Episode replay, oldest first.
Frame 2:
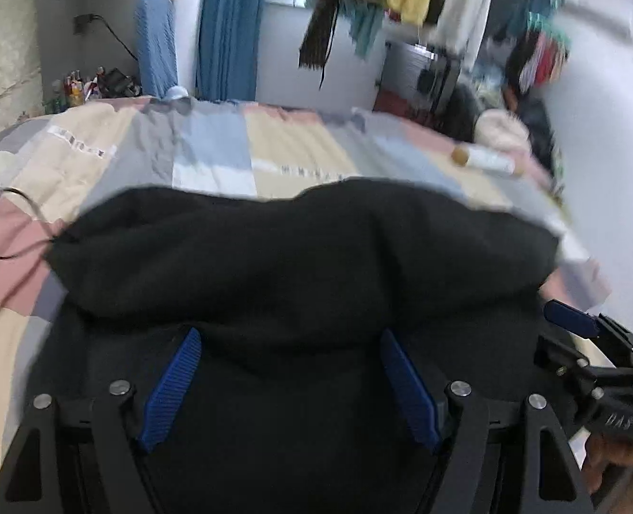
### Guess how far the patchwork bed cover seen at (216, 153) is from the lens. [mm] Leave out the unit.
519

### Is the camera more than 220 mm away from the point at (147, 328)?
No.

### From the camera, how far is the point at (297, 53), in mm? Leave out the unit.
1688

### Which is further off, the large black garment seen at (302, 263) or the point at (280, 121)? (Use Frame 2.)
point at (280, 121)

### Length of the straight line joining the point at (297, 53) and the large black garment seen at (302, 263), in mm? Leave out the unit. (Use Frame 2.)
2123

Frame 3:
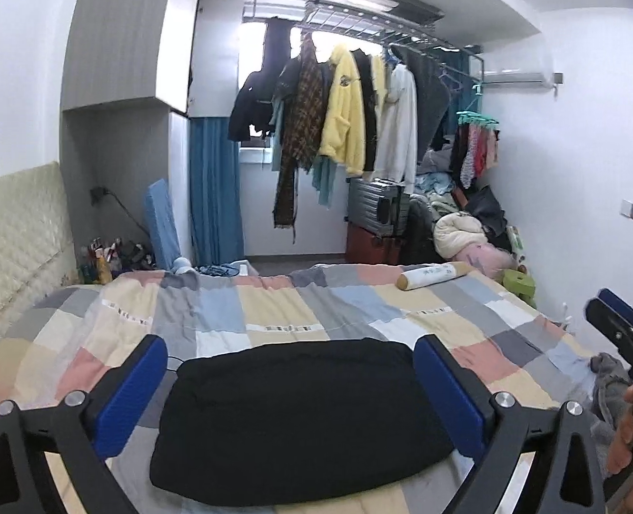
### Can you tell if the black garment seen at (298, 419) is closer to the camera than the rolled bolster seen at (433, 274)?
Yes.

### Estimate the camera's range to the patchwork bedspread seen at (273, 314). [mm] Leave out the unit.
894

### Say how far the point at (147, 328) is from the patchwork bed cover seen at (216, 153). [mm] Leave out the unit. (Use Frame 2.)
484

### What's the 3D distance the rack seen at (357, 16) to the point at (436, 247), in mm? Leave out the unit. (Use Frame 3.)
1716

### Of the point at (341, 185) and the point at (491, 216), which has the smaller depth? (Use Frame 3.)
point at (491, 216)

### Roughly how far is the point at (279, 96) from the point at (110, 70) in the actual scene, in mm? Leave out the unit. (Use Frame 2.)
1389

